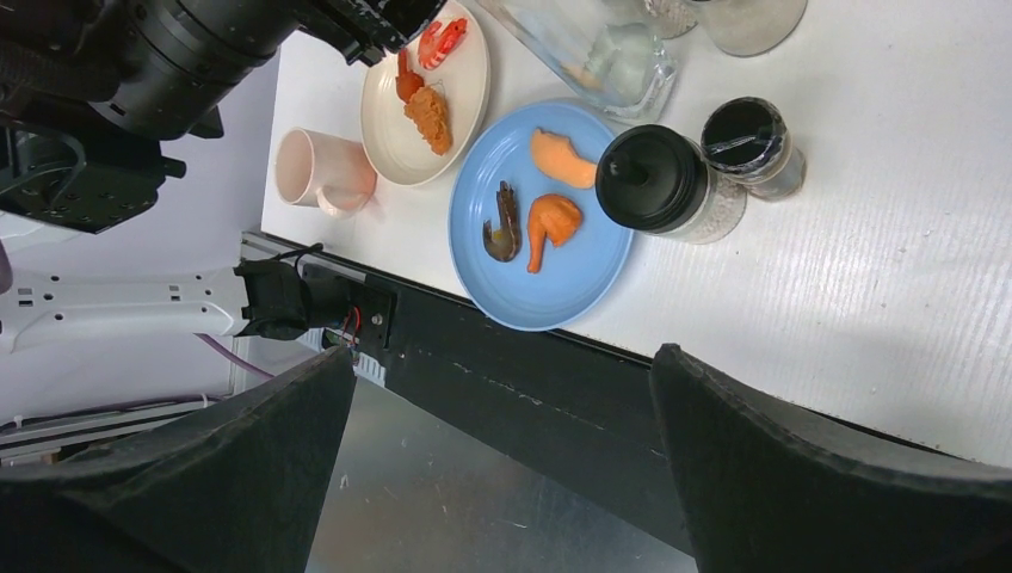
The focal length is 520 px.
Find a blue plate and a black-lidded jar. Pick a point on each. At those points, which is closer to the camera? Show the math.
Blue plate: at (529, 301), depth ≈ 47.8 cm
Black-lidded jar: at (665, 196), depth ≈ 29.2 cm
Compare the depths: 29.2 < 47.8
Closer to the camera: black-lidded jar
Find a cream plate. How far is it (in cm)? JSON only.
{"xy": [406, 161], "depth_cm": 58.7}
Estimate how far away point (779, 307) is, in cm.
35.4
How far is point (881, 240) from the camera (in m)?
0.32
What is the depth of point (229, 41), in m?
0.21
